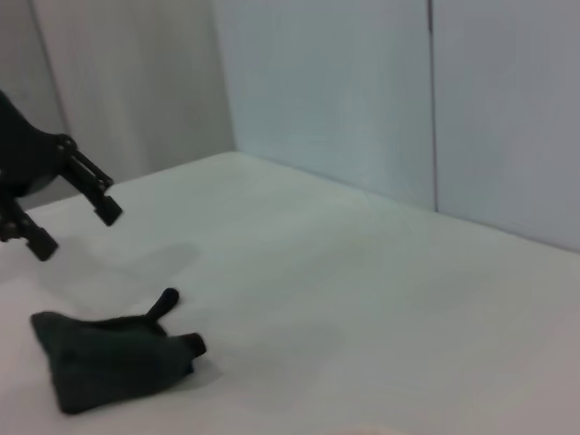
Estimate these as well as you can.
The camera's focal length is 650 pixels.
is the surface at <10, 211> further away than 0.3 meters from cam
Yes.
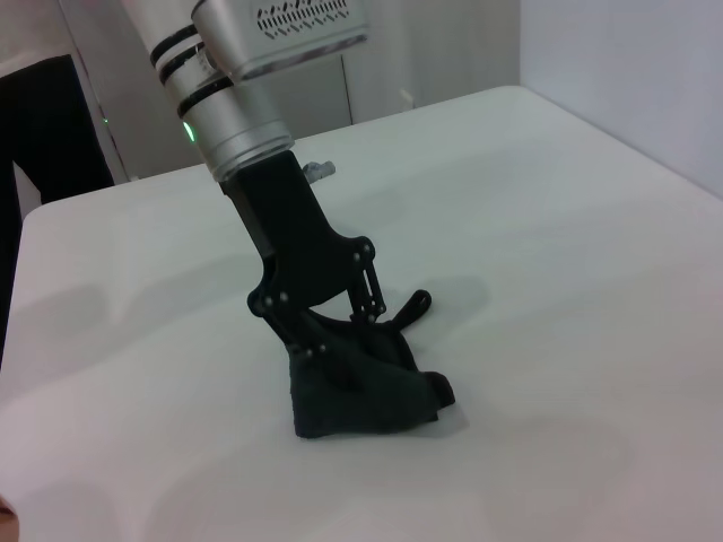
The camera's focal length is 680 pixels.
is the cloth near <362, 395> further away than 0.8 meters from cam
No.
